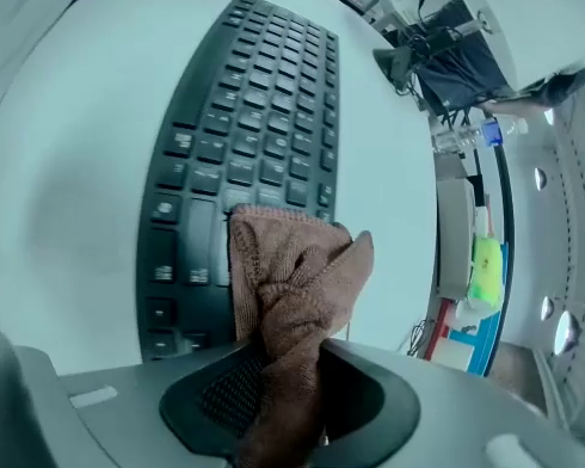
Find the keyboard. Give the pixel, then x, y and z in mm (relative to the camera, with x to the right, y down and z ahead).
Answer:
(253,106), at (-26, -86, 108)

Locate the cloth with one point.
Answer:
(294, 285)

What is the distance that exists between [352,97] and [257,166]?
17.6cm

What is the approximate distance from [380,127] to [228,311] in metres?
0.271

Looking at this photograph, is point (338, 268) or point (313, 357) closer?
point (313, 357)

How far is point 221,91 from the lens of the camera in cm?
9.8

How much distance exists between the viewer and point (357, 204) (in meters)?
0.178

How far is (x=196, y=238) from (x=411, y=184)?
29.2 centimetres

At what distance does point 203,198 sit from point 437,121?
0.641 meters

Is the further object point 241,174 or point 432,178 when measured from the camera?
point 432,178

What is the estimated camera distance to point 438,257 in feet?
1.049

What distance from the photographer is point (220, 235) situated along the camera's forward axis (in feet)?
0.316

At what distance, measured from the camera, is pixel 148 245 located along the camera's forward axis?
0.079 m

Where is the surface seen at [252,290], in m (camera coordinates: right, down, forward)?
(-0.024, 0.034, 0.103)

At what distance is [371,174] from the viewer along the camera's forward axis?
0.194 m

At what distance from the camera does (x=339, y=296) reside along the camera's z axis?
10.5 cm

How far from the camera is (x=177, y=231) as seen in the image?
0.086 meters

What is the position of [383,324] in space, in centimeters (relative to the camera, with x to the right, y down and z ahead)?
(12.0, 11.6, 20.3)
